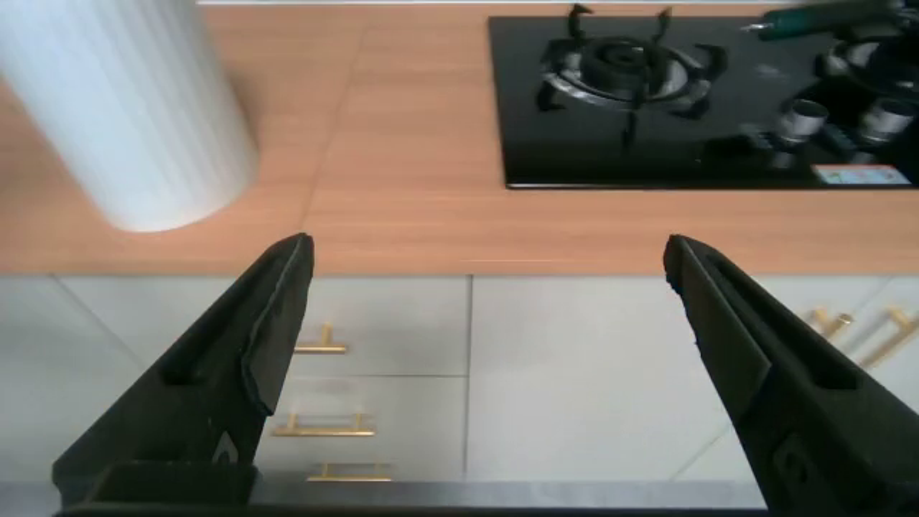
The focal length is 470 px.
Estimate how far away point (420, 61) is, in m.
0.67
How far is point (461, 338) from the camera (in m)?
0.56
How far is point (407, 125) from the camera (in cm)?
56.5
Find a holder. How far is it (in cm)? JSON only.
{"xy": [137, 108], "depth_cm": 35.3}
